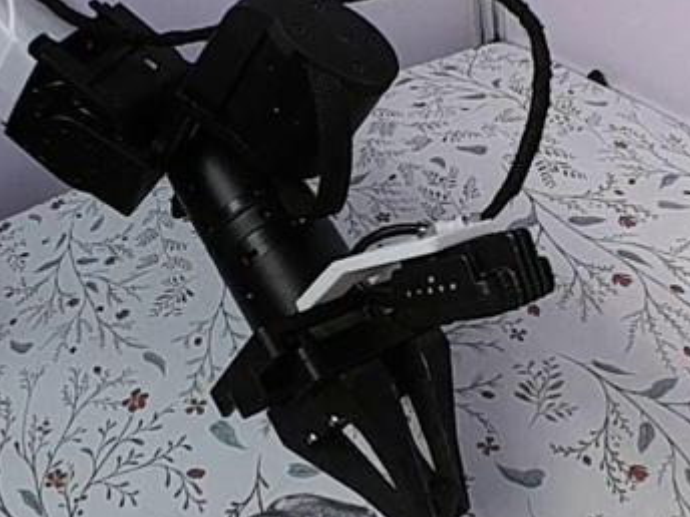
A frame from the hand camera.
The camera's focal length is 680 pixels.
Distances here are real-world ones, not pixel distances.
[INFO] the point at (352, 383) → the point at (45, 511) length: 9.6 inches.
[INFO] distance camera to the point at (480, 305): 8.3 inches.
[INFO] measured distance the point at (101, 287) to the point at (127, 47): 11.7 inches.
